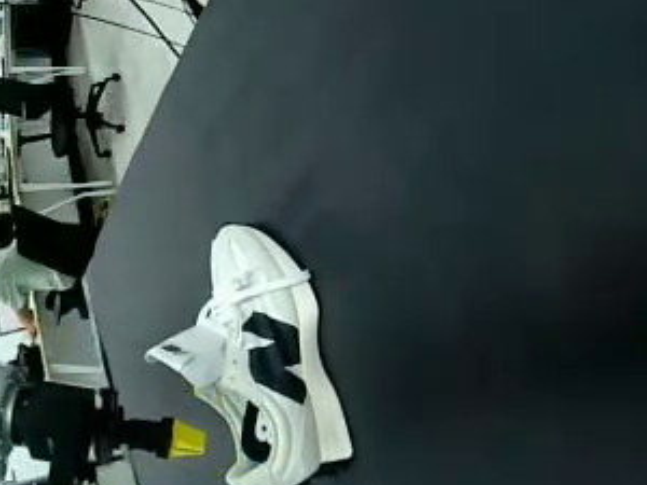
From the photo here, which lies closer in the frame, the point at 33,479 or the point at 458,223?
the point at 458,223

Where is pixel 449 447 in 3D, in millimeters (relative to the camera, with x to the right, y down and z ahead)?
(115, 159, 345)

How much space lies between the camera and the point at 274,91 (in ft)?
1.62

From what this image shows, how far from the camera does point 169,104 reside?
27.05 inches

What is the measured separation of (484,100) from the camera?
12.50 inches

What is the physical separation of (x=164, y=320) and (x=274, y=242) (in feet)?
1.28

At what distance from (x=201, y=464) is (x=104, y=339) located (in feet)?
1.92

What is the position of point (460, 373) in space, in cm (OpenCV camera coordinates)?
(11.3, 9.6, 34.2)

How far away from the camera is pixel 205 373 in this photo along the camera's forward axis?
1.260 ft

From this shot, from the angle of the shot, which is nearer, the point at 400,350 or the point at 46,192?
the point at 400,350

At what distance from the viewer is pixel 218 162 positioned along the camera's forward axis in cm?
59.0

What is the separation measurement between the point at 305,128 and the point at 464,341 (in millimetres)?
257

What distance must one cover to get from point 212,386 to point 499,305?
10.92 inches

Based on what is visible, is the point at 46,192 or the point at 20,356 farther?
the point at 46,192

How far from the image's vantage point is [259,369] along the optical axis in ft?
1.35

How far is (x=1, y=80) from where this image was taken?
2578 millimetres

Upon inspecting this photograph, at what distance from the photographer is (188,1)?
44.42 inches

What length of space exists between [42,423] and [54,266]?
2238mm

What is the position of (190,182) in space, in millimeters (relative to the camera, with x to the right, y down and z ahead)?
(-192, -93, 657)

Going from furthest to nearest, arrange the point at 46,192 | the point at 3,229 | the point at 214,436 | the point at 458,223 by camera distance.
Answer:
the point at 46,192
the point at 3,229
the point at 214,436
the point at 458,223

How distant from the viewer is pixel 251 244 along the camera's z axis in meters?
0.47

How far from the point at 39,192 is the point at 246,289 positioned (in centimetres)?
379.8

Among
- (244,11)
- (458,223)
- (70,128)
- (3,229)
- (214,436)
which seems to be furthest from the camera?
(70,128)
